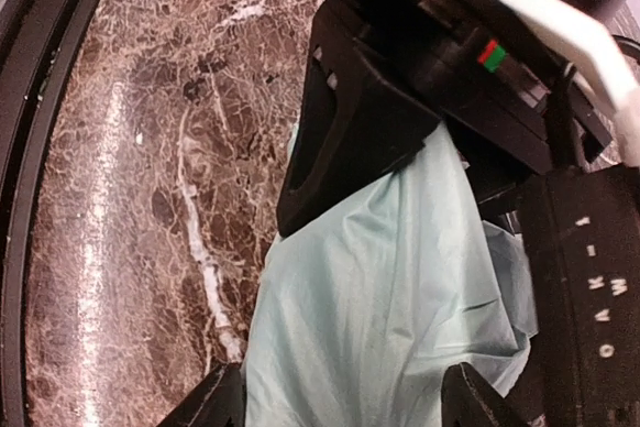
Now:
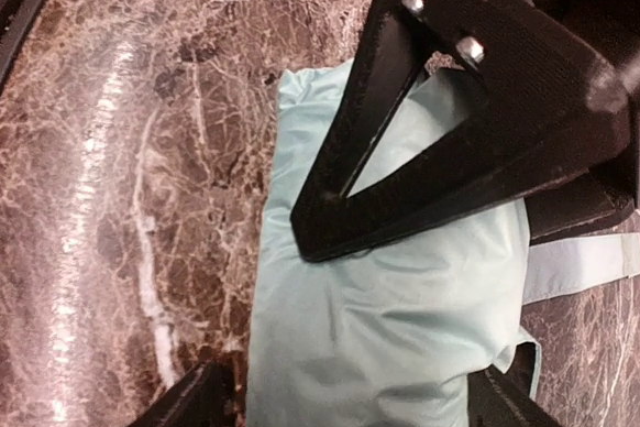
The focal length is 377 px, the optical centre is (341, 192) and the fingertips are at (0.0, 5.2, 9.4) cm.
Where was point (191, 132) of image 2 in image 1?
[216, 122]
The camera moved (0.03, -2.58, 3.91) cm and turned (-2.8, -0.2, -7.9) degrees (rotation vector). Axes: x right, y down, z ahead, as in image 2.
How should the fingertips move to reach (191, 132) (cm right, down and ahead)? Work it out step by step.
In image 1: (216, 122)
Lens distortion: small
Without the rotation = (216, 122) rotated by (2.8, 0.2, 7.9) degrees = (228, 86)
Parallax in y = 86 - 132 = -46 px
Pixels from centre = 86 - 192 = -106 px
Depth = (focal length * move down - pixels from centre * move ahead) / parallax = (377 * (-2.58) - (-106) * 3.91) / (-46) = (-972.66 - (-414.46)) / (-46) = -558.2 / (-46) = 12.1 cm
Right of the camera: about -5.2 cm
Down from the camera: about -2.1 cm
Offset = (right, down, depth) - fingertips = (-5.2, -2.1, 12.1) - (0.0, 5.2, 9.4) = (-5.2, -7.3, 2.7) cm
Between the fingers? no
